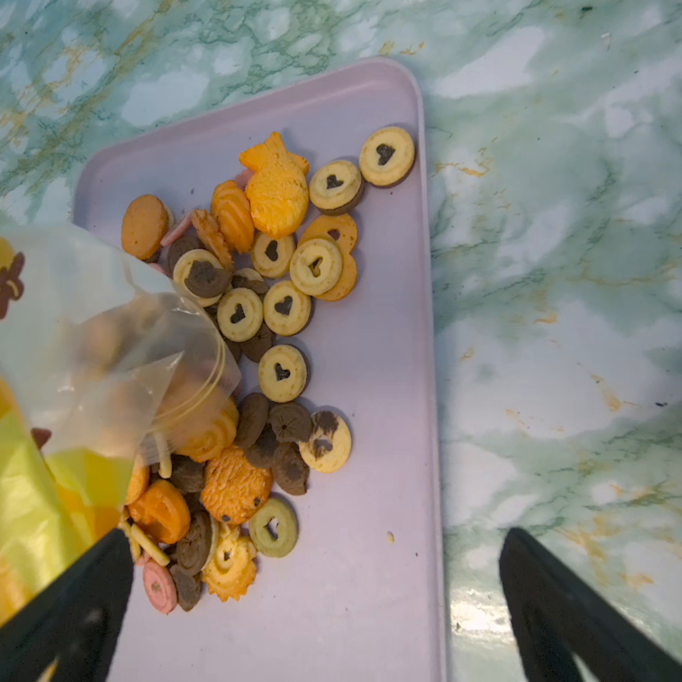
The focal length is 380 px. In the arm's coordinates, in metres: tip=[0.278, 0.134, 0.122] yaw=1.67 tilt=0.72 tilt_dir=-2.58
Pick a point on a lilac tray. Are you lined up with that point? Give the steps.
Lilac tray: at (339, 614)
Going straight down, the gripper lands at: (385, 476)
Offset right in the picture ≈ -0.027 m
Offset up in the picture ≈ -0.066 m
Picture right, in the arm's axes = (cos(yaw), sin(yaw)) = (cos(1.67), sin(1.67)) = (-0.099, 0.995)
Picture up, in the arm's axes = (-sin(yaw), cos(yaw)) = (-0.995, -0.099)
Move = offset right × picture right + offset up × picture up = -0.027 × (-0.099, 0.995) + (-0.066) × (-0.995, -0.099) = (0.068, -0.020) m
Goal = tip + move = (0.278, 0.134) + (0.068, -0.020) = (0.346, 0.114) m
Distance to move = √(0.068² + (-0.020)²) = 0.071 m
Lined up (within 0.02 m)? 0.071 ≥ 0.02, so no
